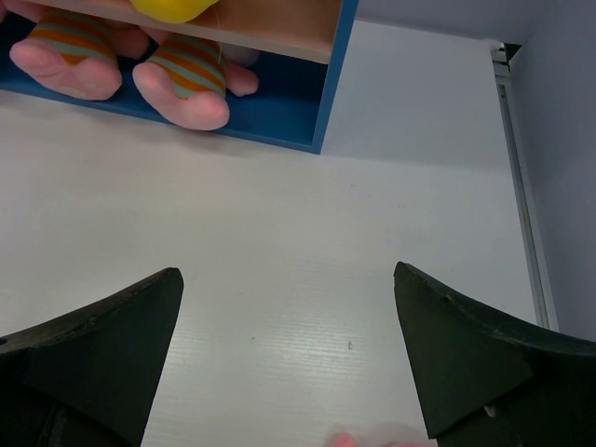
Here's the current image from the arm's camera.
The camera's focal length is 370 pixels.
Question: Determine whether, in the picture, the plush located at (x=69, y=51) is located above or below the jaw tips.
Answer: above

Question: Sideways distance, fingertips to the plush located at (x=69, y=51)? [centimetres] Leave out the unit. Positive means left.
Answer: 22.1

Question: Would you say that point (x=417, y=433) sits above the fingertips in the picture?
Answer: no

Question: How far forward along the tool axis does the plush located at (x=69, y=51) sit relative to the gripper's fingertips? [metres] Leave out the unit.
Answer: 0.283

